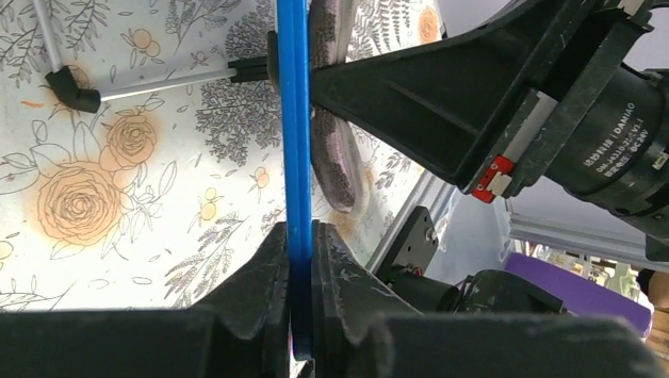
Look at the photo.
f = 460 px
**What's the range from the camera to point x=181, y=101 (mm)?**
252 mm.

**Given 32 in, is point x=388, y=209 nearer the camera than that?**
yes

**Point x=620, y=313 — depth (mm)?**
Approximately 679 mm.

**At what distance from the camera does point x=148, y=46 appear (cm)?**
23 cm, roughly.

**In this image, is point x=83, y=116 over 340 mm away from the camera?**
no

